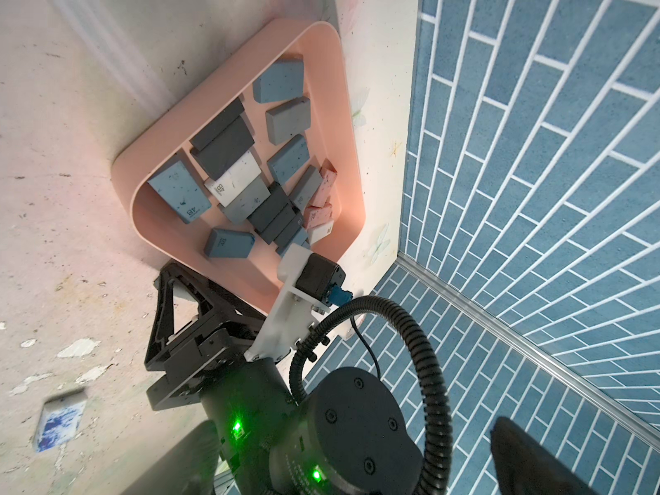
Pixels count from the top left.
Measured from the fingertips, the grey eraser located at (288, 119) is 233 mm away.
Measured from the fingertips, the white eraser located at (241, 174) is 209 mm away.
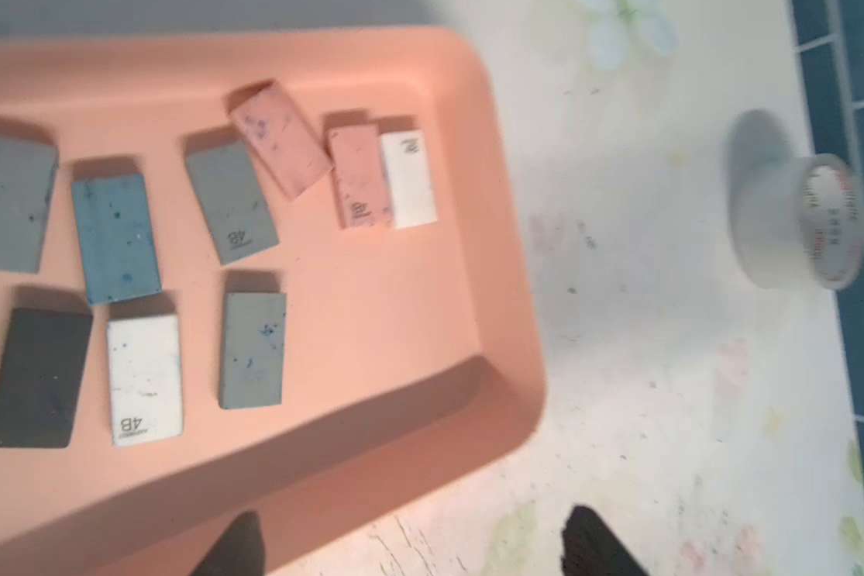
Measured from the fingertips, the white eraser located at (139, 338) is 146 mm away.
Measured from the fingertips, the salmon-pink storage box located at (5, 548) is 176 mm away.
